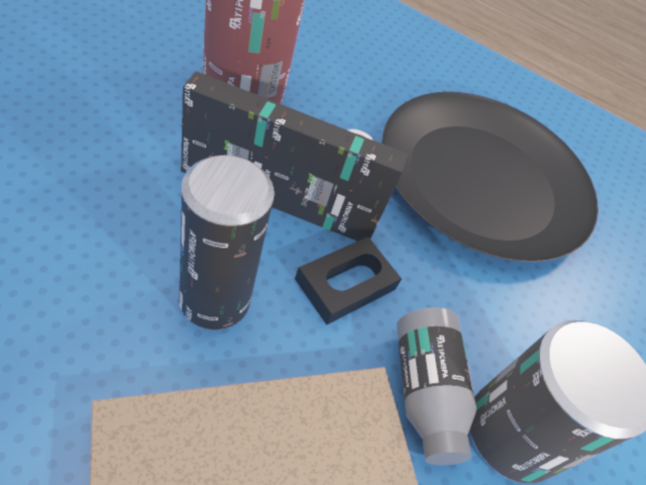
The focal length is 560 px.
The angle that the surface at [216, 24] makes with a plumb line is 0 degrees.
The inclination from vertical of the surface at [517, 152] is 88 degrees.
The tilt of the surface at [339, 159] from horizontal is 90 degrees.
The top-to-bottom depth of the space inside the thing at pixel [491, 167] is 0.018 m.
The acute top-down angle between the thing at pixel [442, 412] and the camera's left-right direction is 89 degrees.
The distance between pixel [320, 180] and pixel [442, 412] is 0.198 m.
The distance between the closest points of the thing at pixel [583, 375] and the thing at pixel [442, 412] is 0.005 m.
